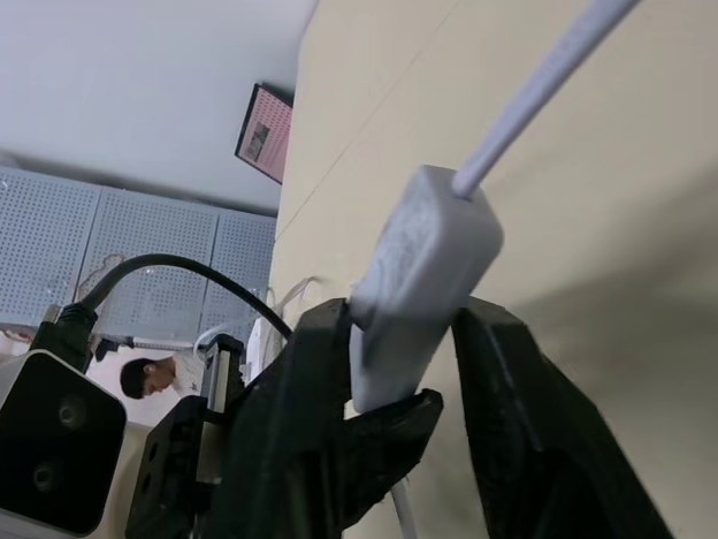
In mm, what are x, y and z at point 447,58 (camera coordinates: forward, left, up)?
(279, -54, 130)

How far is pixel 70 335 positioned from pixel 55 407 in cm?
3.3

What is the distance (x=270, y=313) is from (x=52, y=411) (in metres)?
0.091

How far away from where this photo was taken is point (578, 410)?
0.211 ft

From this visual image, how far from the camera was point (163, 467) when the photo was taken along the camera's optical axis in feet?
0.470

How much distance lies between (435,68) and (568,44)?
251 mm

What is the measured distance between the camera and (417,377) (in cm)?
9.4

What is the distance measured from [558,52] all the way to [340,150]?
407 millimetres

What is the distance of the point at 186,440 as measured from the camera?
14.7cm

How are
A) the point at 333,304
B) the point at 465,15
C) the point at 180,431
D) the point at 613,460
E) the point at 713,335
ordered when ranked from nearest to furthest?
the point at 613,460
the point at 333,304
the point at 713,335
the point at 180,431
the point at 465,15

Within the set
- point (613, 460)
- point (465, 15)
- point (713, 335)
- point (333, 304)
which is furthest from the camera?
point (465, 15)

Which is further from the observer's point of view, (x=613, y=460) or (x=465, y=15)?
(x=465, y=15)

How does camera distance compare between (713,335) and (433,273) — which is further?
(713,335)

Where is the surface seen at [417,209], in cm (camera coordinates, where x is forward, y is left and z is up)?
(8.0, -1.0, 1.1)

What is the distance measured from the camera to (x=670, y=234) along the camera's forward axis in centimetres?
12.5

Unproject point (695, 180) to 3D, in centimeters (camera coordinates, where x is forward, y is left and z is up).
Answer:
(12.1, -9.0, 2.4)

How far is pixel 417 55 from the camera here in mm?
321

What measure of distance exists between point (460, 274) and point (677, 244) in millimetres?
82

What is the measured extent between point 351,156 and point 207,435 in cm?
31.8

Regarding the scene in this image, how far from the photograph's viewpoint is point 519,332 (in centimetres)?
7.3

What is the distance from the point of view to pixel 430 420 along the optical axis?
9.4 centimetres

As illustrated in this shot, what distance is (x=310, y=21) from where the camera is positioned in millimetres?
762

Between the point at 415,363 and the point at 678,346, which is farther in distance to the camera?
the point at 678,346
